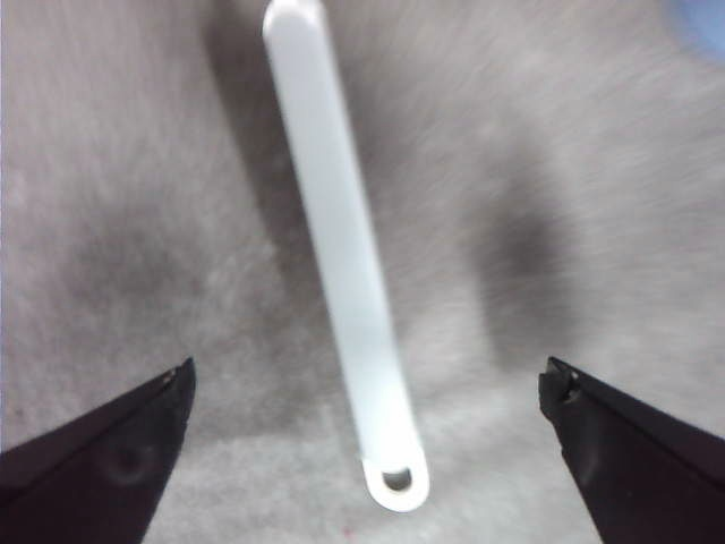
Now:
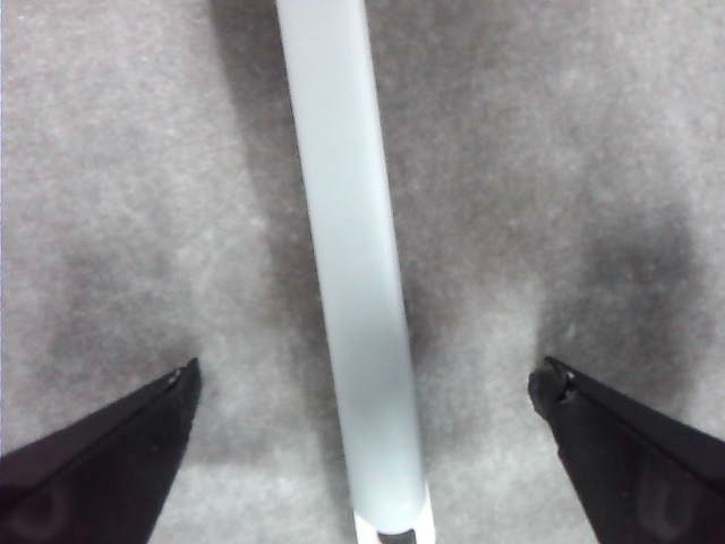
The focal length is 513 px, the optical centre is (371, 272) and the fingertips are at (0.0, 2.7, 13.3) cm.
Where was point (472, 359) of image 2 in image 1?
[440, 338]
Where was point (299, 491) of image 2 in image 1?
[319, 451]
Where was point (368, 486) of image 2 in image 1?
[372, 435]
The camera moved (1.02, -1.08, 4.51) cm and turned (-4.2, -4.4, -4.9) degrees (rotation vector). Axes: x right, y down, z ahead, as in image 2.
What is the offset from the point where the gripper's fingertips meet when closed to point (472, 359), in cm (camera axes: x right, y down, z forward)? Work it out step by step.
In image 1: (440, 338)
Lens distortion: small
With the camera's turn undone = (440, 338) rotated by (4.2, 4.4, 4.9) degrees = (476, 308)
Shift in y = 308 - 359 = -51 px
Pixels from centre = 308 - 272 = 36 px
Depth = (focal length · move down - pixels from centre · move ahead) / shift = (513 · (-1.08) - 36 · 4.51) / (-51) = (-554.04 - 162.36) / (-51) = -716.4 / (-51) = 14.0 cm
Right of the camera = (x - centre x) · depth / focal length = (472 - 371) · 14.0 / 513 = 2.8 cm
Down from the camera = (y - centre y) · depth / focal length = (359 - 272) · 14.0 / 513 = 2.4 cm
From the fingertips = (right, down, depth) - fingertips = (2.8, 2.4, 14.0) - (0.0, 2.7, 13.3) = (2.8, -0.3, 0.7) cm
Between the fingers? maybe
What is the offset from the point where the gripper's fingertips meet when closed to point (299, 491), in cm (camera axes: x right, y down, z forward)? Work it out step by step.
In image 1: (319, 451)
Lens distortion: small
With the camera's turn undone = (319, 451) rotated by (4.2, 4.4, 4.9) degrees = (346, 406)
Shift in y = 406 - 491 = -85 px
Pixels from centre = 406 - 272 = 134 px
Depth = (focal length · move down - pixels from centre · move ahead) / shift = (513 · (-1.08) - 134 · 4.51) / (-85) = (-554.04 - 604.34) / (-85) = -1158.38 / (-85) = 13.6 cm
Right of the camera = (x - centre x) · depth / focal length = (299 - 371) · 13.6 / 513 = -1.9 cm
Down from the camera = (y - centre y) · depth / focal length = (491 - 272) · 13.6 / 513 = 5.8 cm
From the fingertips = (right, down, depth) - fingertips = (-1.9, 5.8, 13.6) - (0.0, 2.7, 13.3) = (-1.9, 3.1, 0.3) cm
Between the fingers? no
